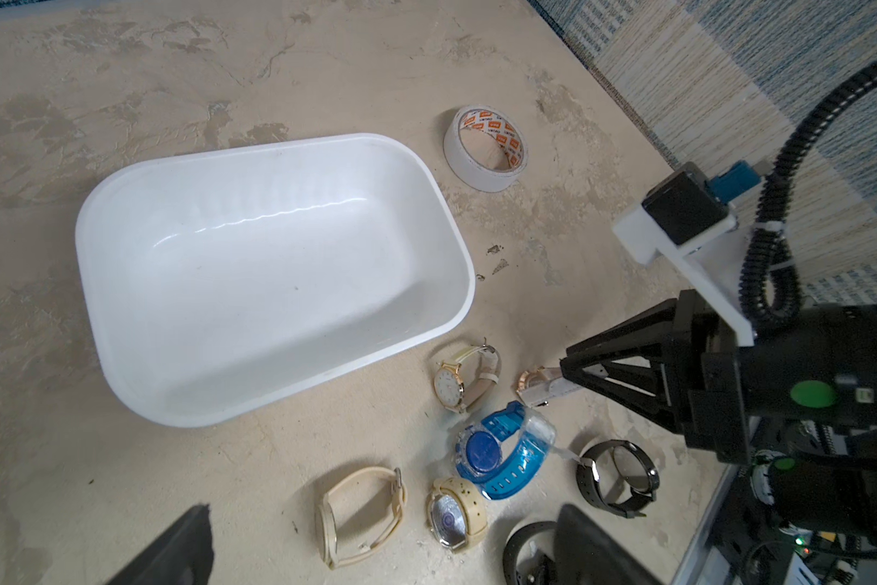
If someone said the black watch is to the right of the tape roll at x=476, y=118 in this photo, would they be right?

yes

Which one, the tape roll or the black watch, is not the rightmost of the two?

the tape roll

